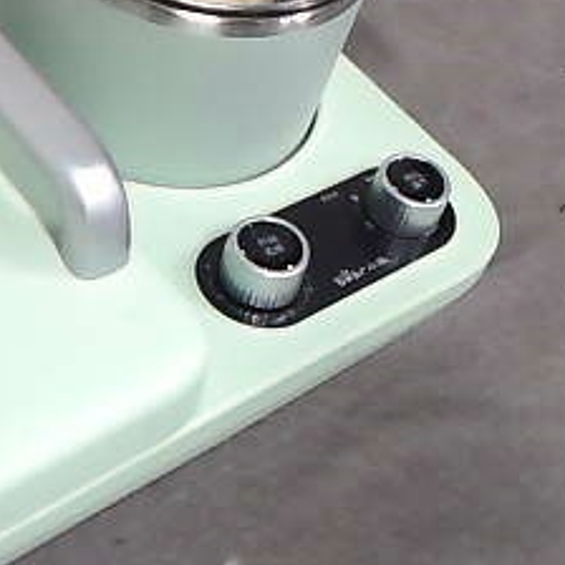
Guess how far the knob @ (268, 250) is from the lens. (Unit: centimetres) 44.3
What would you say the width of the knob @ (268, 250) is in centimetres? 3.3
